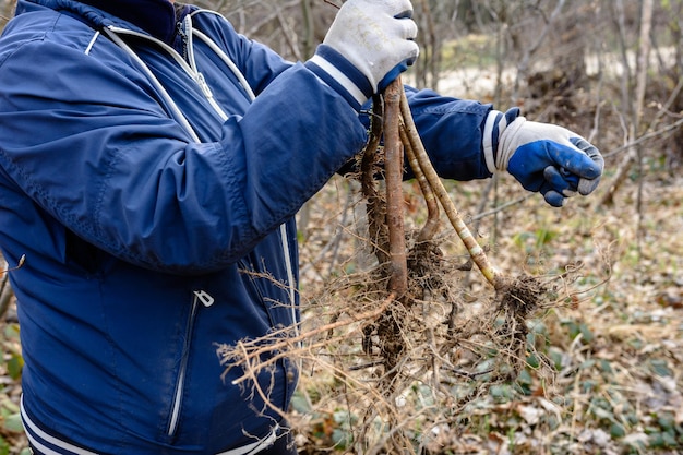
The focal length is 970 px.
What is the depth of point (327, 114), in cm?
98.5
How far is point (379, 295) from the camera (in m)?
1.183
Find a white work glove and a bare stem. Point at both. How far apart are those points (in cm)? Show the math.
White work glove: pixel (541, 156), depth ≈ 121.7 cm
Bare stem: pixel (395, 187), depth ≈ 115.1 cm
Difference across the image ≈ 19.1 cm
Depth difference = 121.7 - 115.1 = 6.6 cm
Total distance = sqrt(difference across the image^2 + depth difference^2) = sqrt(19.1^2 + 6.6^2) = 20.2 cm
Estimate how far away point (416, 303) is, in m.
1.193
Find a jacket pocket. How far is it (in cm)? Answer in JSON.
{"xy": [184, 359], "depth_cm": 105.8}
